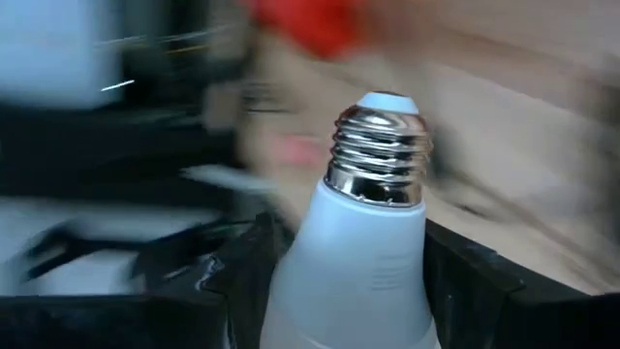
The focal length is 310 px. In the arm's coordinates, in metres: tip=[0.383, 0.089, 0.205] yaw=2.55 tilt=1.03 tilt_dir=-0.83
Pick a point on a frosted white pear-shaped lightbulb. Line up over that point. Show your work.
Frosted white pear-shaped lightbulb: at (353, 262)
Going straight down, the gripper lands at: (585, 177)
Offset right in the image ≈ 0.025 m (measured parallel to the ground, though from here the point appears left of the landing spot)
Offset up in the image ≈ 0.001 m
Image right, in the arm's axes = (cos(yaw), sin(yaw)) = (cos(2.55), sin(2.55)) = (-0.830, 0.558)
Image up, in the arm's axes = (-sin(yaw), cos(yaw)) = (-0.558, -0.830)
Move = offset right * image right + offset up * image up = 0.025 * (-0.830, 0.558) + 0.001 * (-0.558, -0.830) = (-0.021, 0.013) m
Target = tip + move = (0.383, 0.089) + (-0.021, 0.013) = (0.362, 0.102) m
Distance to move = sqrt((-0.021)^2 + 0.013^2) = 0.025 m
Already lined up (within 0.02 m)? 0.025 >= 0.02, so no
